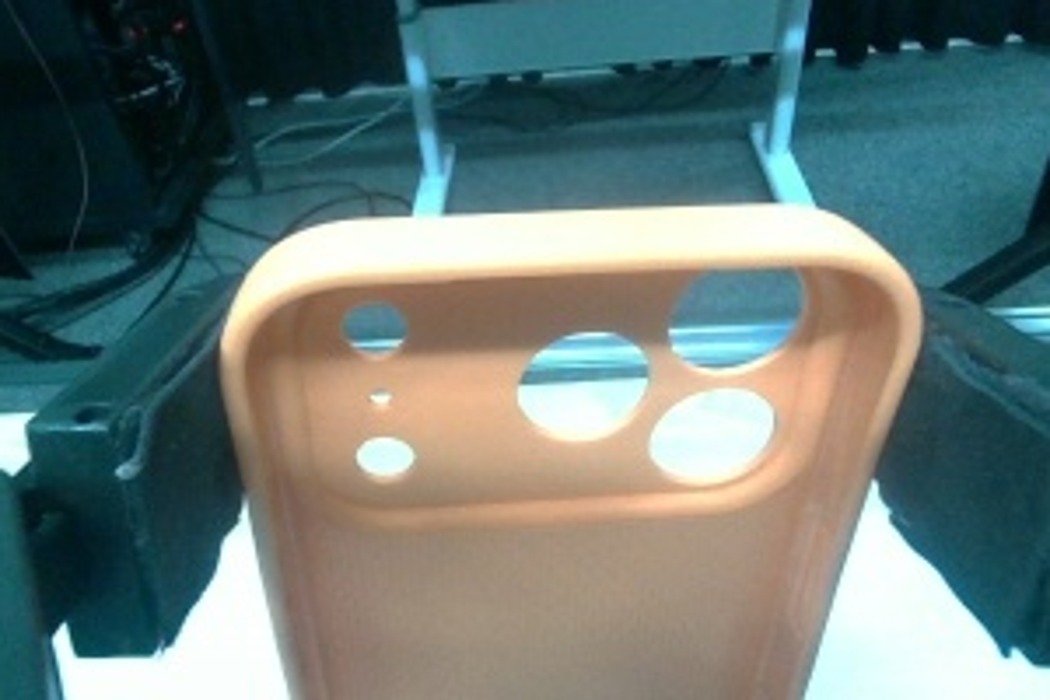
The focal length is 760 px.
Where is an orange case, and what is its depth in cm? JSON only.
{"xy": [533, 568], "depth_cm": 9.5}
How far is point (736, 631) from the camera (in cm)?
10.2
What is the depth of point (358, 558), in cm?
9.4
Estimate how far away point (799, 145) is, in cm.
169.0
